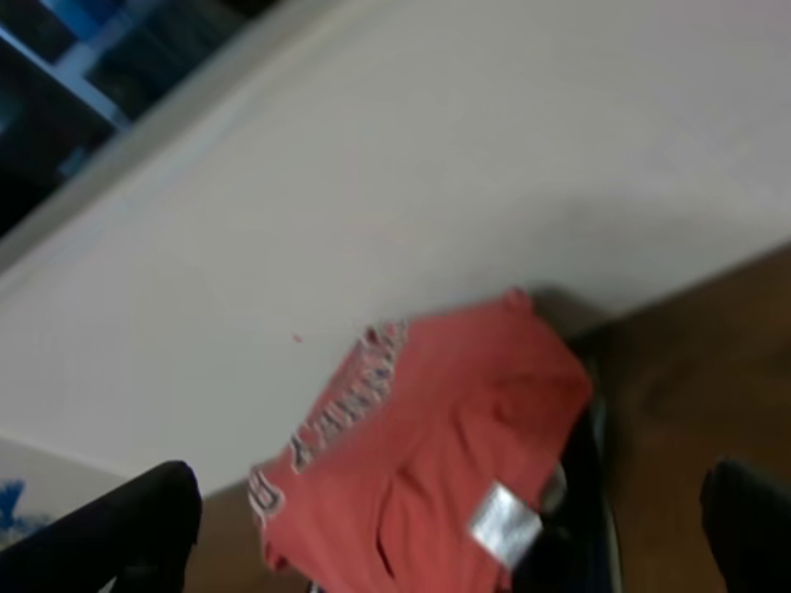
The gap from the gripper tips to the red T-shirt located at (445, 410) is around 25.7 centimeters.
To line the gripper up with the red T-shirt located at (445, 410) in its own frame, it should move 0.4 centimeters to the left and 14.8 centimeters down.
